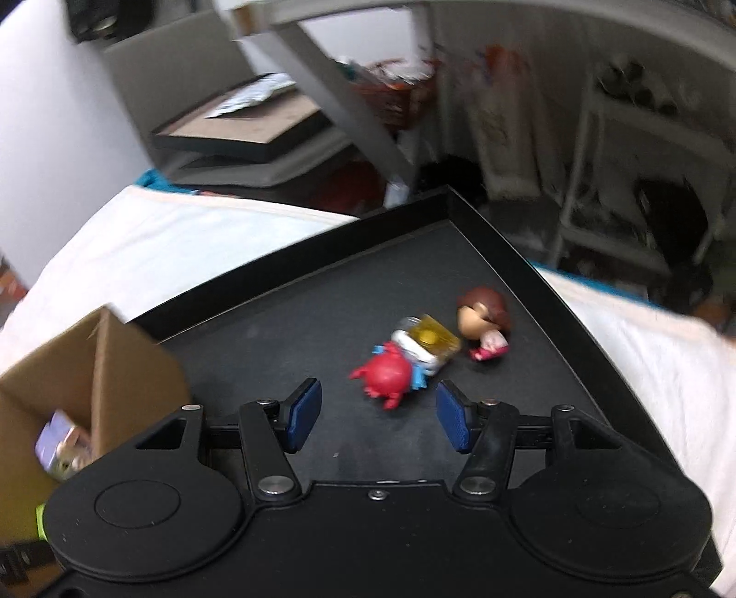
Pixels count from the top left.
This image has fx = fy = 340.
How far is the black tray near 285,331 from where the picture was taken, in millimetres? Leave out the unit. 238
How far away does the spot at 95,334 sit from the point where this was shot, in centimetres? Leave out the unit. 14.6
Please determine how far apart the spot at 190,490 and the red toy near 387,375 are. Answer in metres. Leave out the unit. 0.140
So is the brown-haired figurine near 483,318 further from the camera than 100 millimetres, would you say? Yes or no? yes
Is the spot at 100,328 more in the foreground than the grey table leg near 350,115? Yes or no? yes
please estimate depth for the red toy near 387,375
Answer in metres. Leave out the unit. 0.183
